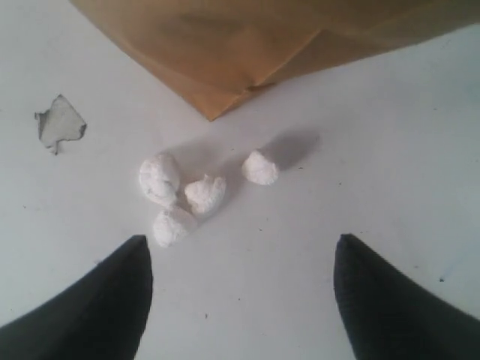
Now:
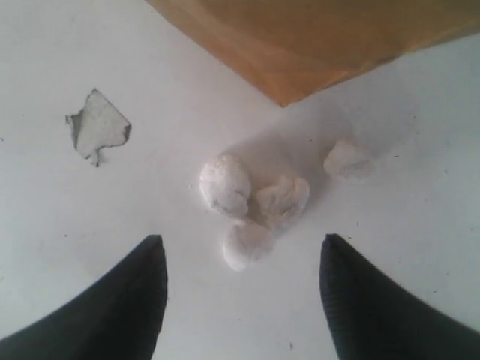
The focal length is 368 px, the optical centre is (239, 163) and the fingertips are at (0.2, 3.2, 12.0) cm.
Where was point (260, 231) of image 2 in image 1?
[184, 216]
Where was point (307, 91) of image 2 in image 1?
[221, 109]
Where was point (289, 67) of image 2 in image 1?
[204, 89]
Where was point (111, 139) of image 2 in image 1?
[69, 134]
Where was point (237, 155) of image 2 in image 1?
[171, 155]
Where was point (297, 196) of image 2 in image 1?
[215, 190]
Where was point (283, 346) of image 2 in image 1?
[199, 315]
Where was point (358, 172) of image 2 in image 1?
[268, 177]
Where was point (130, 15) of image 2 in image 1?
[93, 40]
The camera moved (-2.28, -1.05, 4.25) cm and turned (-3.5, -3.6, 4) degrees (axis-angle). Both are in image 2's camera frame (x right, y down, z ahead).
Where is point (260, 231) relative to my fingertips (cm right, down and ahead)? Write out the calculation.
Same point in image 1: (184, 216)
Lens distortion: small
Corrected for the turn = (184, 216) rotated by (3.5, 3.6, -4) degrees = (211, 196)
Parallax in x = 211 - 260 = -49 px
Pixels from centre = 211 - 239 = -28 px
Depth = (focal length * move right - pixels from centre * move ahead) / parallax = (368 * (-2.28) - (-28) * 4.25) / (-49) = (-839.04 - (-119)) / (-49) = -720.04 / (-49) = 14.7 cm
Right of the camera = (x - centre x) * depth / focal length = (260 - 239) * 14.7 / 368 = 0.8 cm
Down from the camera = (y - centre y) * depth / focal length = (231 - 163) * 14.7 / 368 = 2.7 cm
Offset = (right, down, depth) - fingertips = (0.8, 2.7, 14.7) - (0.2, 3.2, 12.0) = (0.6, -0.5, 2.7) cm
Between the fingers? no
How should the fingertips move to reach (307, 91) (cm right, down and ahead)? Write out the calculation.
Same point in image 1: (221, 109)
Lens distortion: small
Corrected for the turn = (221, 109) rotated by (3.5, 3.6, -4) degrees = (240, 87)
Parallax in x = 240 - 307 = -67 px
Pixels from centre = 240 - 239 = 1 px
Depth = (focal length * move right - pixels from centre * move ahead) / parallax = (368 * (-2.28) - 1 * 4.25) / (-67) = (-839.04 - 4.25) / (-67) = -843.29 / (-67) = 12.6 cm
Right of the camera = (x - centre x) * depth / focal length = (307 - 239) * 12.6 / 368 = 2.3 cm
Down from the camera = (y - centre y) * depth / focal length = (91 - 163) * 12.6 / 368 = -2.5 cm
Offset = (right, down, depth) - fingertips = (2.3, -2.5, 12.6) - (0.2, 3.2, 12.0) = (2.1, -5.7, 0.6) cm
Between the fingers? no
